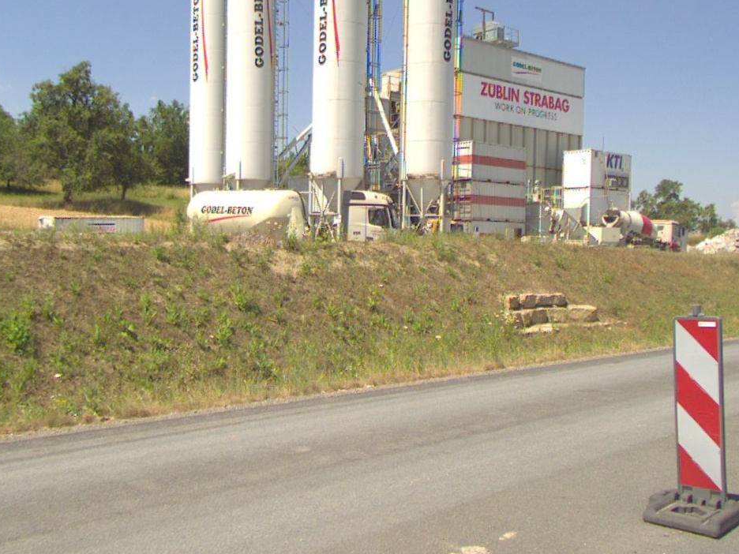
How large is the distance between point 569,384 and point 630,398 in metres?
1.02

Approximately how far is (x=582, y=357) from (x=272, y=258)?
6.21m

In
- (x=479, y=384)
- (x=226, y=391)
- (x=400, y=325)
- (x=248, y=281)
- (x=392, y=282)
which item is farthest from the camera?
(x=392, y=282)

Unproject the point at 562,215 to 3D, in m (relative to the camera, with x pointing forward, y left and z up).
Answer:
(55.02, -13.01, 4.03)

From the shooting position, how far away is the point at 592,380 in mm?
10860

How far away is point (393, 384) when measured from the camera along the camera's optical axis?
10.1 m

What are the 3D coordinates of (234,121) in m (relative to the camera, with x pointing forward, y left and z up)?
(43.55, 7.67, 8.43)

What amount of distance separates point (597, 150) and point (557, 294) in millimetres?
44583

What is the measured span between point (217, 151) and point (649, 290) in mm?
29178

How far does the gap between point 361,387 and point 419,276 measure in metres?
8.68

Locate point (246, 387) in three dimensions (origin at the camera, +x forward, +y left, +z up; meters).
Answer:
(10.34, 1.64, -1.42)

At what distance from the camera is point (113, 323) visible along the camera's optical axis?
1178 cm

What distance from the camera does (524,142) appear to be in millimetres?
63817

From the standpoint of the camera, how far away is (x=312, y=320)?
1476 centimetres

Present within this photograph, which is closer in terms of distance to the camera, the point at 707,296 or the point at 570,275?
the point at 570,275

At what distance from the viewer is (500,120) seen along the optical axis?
61629 mm

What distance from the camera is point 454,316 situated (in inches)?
699

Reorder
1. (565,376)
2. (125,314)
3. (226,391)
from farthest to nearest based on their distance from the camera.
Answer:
1. (125,314)
2. (565,376)
3. (226,391)

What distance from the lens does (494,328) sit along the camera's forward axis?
16885 mm

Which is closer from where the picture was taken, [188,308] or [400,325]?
[188,308]

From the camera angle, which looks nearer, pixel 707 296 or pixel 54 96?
pixel 707 296

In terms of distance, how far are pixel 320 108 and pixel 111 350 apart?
3197 cm

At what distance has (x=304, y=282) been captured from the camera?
52.1 feet
